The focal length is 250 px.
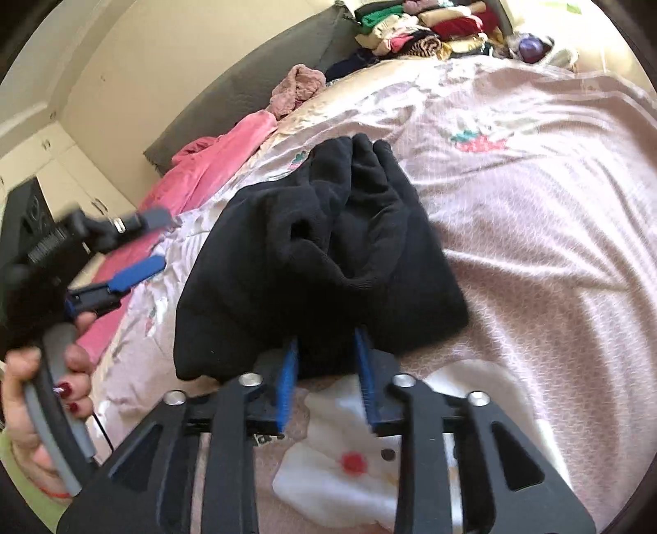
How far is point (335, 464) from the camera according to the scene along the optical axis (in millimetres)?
97

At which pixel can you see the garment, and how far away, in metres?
(311,255), 0.111 metres

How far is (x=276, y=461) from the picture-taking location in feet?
0.367

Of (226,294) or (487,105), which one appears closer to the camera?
(226,294)

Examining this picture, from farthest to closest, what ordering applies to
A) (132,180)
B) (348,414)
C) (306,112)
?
(132,180) → (306,112) → (348,414)

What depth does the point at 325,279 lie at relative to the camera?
10.9cm

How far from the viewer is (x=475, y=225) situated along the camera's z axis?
0.133 m

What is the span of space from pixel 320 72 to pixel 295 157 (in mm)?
1430

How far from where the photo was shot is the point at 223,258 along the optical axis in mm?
144

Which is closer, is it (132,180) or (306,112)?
(306,112)

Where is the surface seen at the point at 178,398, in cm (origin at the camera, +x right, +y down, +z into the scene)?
(-4.7, 4.0, 6.2)

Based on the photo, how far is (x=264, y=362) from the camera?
0.299 ft

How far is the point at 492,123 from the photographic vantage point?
0.629ft

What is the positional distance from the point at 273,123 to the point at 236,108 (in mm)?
933

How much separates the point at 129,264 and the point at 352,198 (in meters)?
0.973

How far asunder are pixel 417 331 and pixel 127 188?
3.165 metres

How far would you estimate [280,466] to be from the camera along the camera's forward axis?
108 millimetres

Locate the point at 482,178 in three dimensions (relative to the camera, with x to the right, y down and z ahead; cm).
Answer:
(11.8, -6.9, 15.5)
